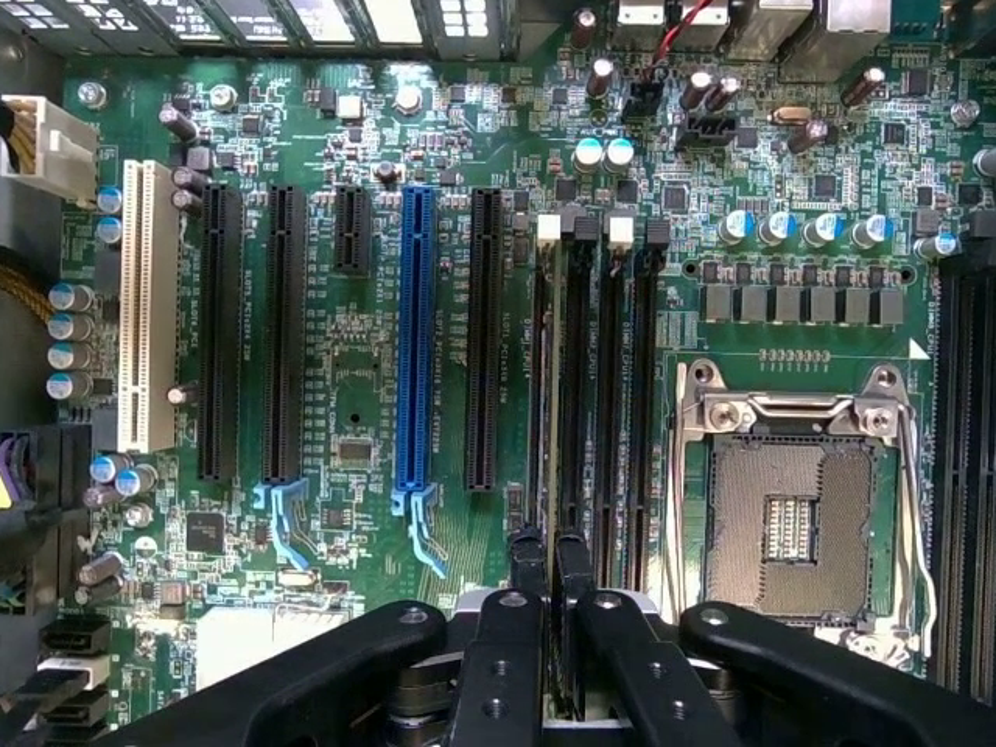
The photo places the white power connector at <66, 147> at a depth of 17.7 cm.
